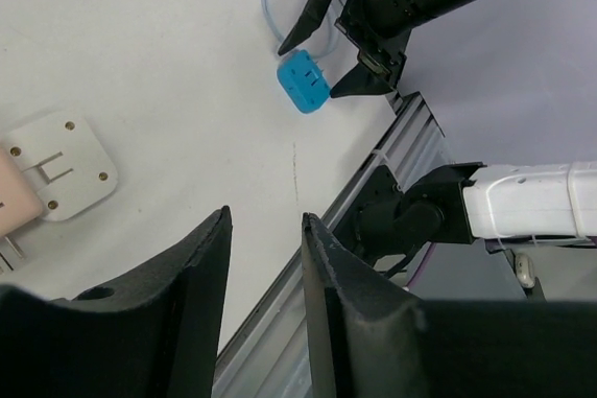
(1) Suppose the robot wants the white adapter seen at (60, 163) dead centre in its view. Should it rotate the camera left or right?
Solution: left
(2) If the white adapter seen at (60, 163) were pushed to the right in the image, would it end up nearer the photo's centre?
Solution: yes
